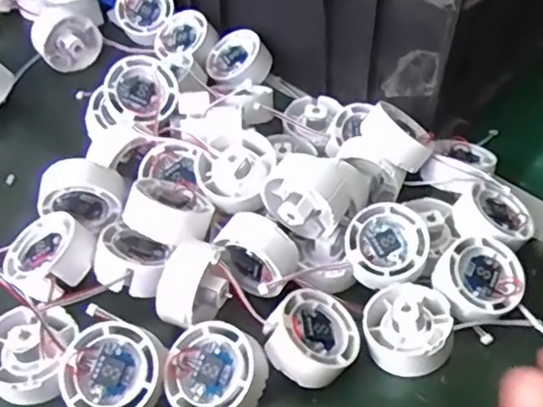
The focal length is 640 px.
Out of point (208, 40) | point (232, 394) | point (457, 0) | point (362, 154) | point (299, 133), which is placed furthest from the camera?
point (208, 40)

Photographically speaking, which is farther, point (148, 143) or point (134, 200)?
point (148, 143)

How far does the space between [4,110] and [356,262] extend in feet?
1.14

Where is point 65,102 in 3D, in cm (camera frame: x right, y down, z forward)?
(-19.1, -9.4, 61.4)

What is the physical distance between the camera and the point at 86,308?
0.40m

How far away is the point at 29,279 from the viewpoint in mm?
404

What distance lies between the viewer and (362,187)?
441 millimetres

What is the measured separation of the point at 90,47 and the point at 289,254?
12.37 inches

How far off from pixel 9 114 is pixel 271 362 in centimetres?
35.1

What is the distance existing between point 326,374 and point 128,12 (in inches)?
16.12

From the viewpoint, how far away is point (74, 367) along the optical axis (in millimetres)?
365

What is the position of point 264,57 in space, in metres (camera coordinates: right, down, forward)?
(-0.005, -0.127, 0.555)

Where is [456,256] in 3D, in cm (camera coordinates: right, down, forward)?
(11.8, 3.4, 39.9)

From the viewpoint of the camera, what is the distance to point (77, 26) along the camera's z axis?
588mm

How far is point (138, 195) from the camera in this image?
41.4cm

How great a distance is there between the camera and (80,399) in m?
0.36

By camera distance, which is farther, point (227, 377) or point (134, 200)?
point (134, 200)

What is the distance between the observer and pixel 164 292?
0.38m

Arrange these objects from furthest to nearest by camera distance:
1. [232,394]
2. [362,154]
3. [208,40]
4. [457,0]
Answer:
[208,40] → [362,154] → [457,0] → [232,394]

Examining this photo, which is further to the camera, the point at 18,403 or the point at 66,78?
the point at 66,78

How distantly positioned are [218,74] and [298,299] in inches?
10.05

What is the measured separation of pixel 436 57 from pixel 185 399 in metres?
0.28

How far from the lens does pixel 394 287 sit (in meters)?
0.40
